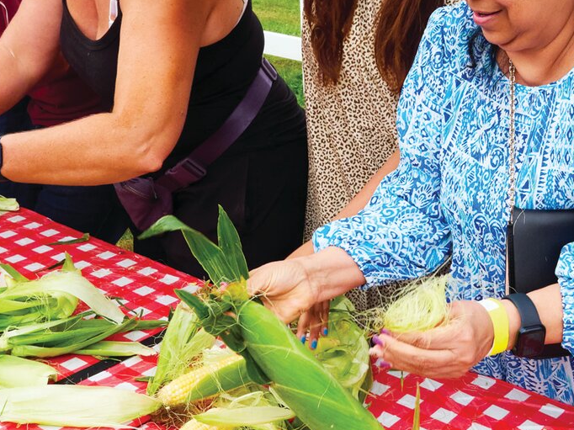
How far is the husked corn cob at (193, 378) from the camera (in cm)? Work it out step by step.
Endpoints: (162, 405), (232, 352)
Actual size ≈ 18.6 cm
Size in the image = √((232 − 162)² + (405 − 352)²) = 88 px
Focal length ≈ 810 px
Depth = focal length × actual size / size in the image = 810 × 18.6 / 88 = 171.2 cm
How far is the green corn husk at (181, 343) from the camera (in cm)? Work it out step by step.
Endpoints: (207, 332), (147, 393)
Actual size ≈ 19.5 cm
Size in the image = √((207 − 147)² + (393 − 332)²) = 86 px
Depth = focal length × actual size / size in the image = 810 × 19.5 / 86 = 183.7 cm
